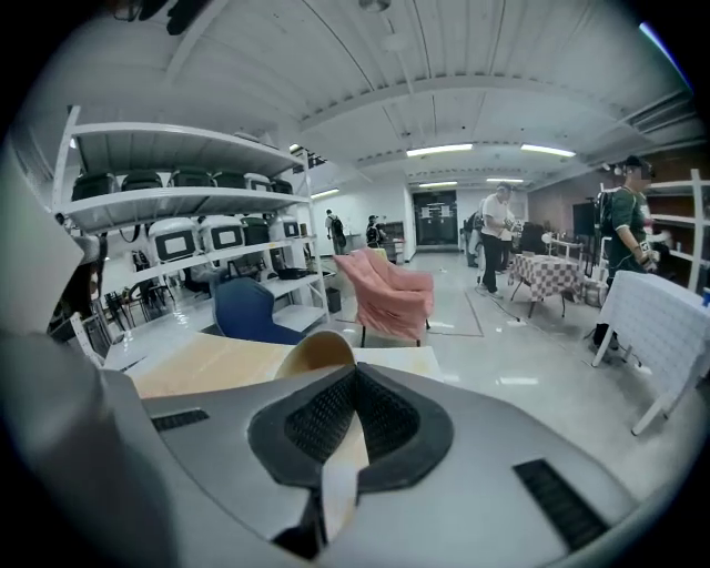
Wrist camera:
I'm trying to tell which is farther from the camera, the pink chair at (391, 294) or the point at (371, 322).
point at (371, 322)
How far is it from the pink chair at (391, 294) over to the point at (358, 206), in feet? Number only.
14.9
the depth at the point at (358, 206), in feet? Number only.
16.2
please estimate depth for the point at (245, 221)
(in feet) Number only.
3.9
